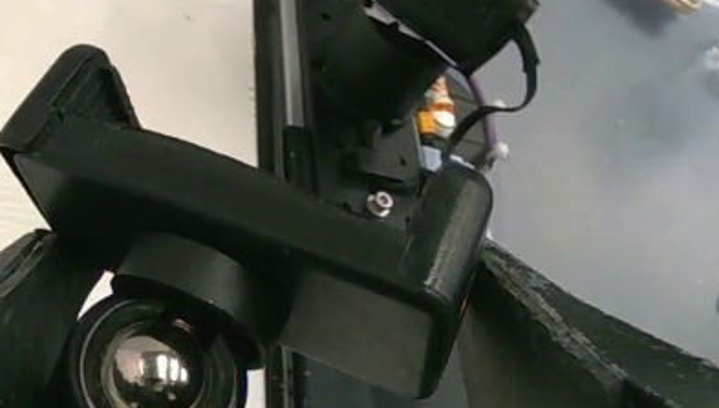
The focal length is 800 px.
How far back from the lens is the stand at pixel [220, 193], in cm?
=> 10.9 centimetres from the camera.
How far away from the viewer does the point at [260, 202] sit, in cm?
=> Approximately 10.9 centimetres.
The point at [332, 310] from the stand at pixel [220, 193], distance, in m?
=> 0.022 metres
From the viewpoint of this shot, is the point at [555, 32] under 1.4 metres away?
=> yes
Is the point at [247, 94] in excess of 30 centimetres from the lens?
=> yes
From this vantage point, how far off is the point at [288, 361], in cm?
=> Approximately 35.6 centimetres.
